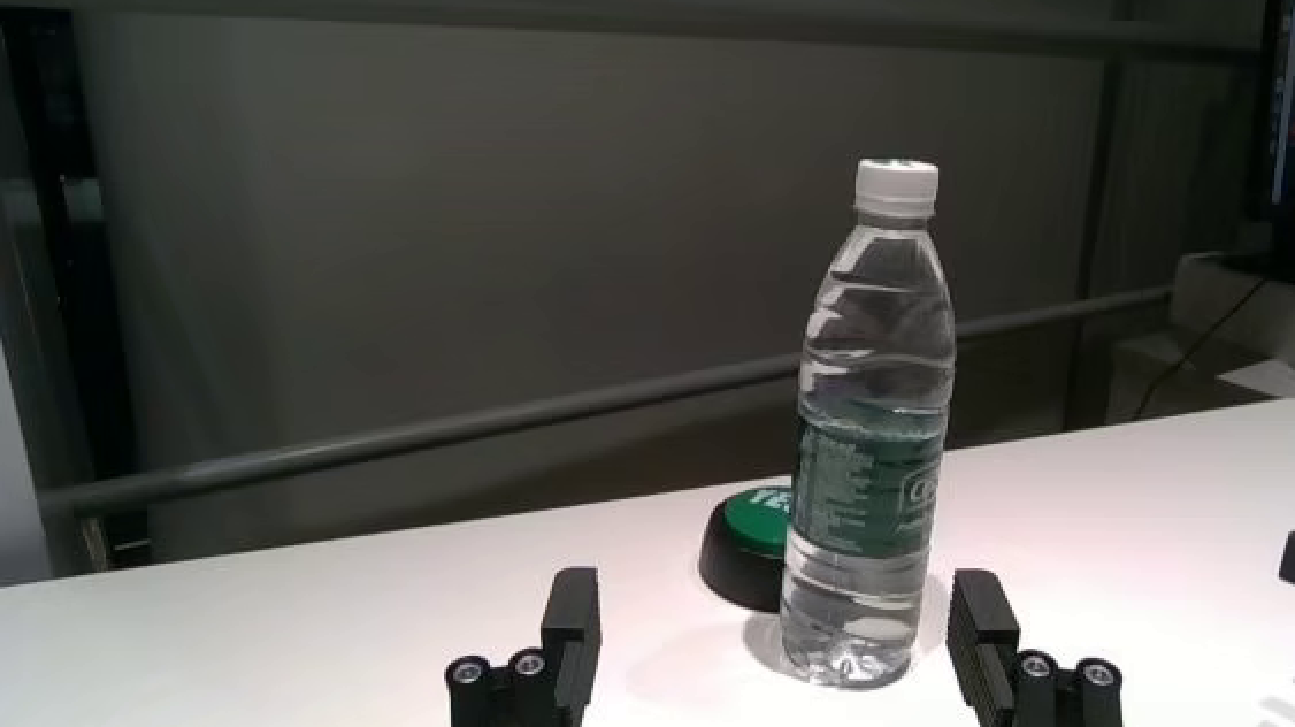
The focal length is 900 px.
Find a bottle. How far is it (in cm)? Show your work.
Position in the image: (872, 429)
Endpoints: (835, 683), (905, 161)
Size in pixels = sqrt((905 - 835)^2 + (683 - 161)^2) = 527 px
Physical size ≈ 22.4 cm
Distance from the camera = focal length * physical size / size in pixels = 900 * 22.4 / 527 = 38.3 cm
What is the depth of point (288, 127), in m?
0.780
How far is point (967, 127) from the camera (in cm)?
120.9
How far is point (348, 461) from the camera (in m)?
0.693
